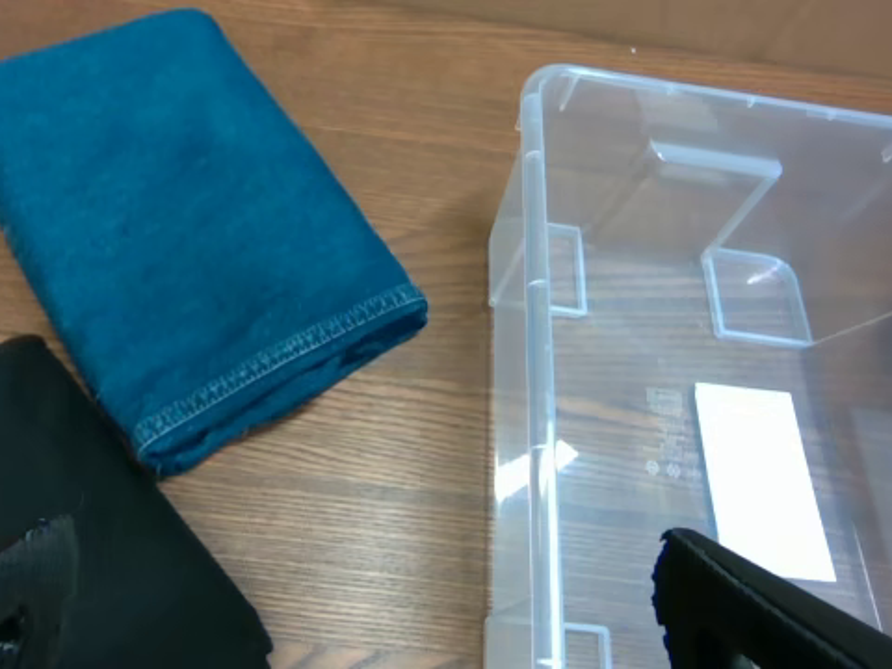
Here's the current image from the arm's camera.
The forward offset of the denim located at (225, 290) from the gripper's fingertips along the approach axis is 25.2 cm.
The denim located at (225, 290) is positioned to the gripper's left.
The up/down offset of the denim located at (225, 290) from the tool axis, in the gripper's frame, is 5.7 cm down.
